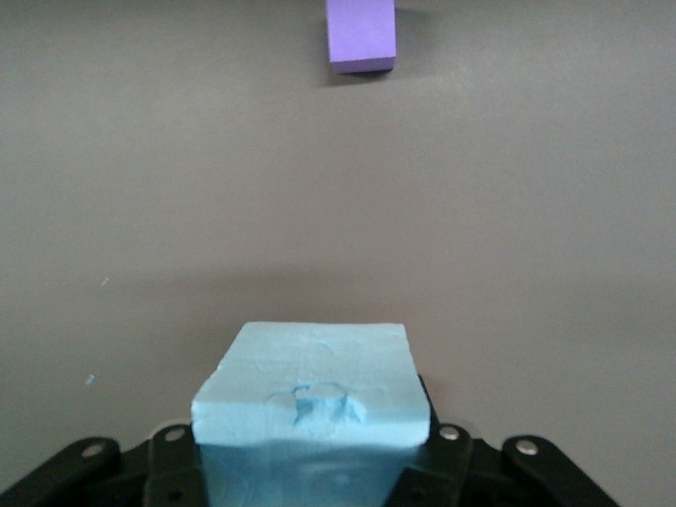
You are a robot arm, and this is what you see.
Query: What distance separates the blue block near column 312, row 392 from the camera? No need to be exact.
Result: about 10 cm
Query: Give the depth of the purple block near column 361, row 33 relative to the camera. No need to be exact.
Result: about 37 cm
Query: Estimate the distance from the camera to the spot at column 177, row 179. No need to be exact.
Result: about 48 cm
Query: Estimate, in the real 3D scene, the distance from the purple block near column 361, row 33 to the spot at column 177, row 179. No need to be exact.
Result: about 26 cm
Query: Of the spot at column 434, row 451 and the spot at column 66, row 335, which lies nearer to the camera?
Result: the spot at column 434, row 451
Query: Which object has the greater depth, the spot at column 438, row 265 or the spot at column 588, row 483?
Result: the spot at column 438, row 265
Query: How far off is the blue block near column 312, row 392 from the spot at column 310, row 306? No need to be exact.
Result: about 40 cm
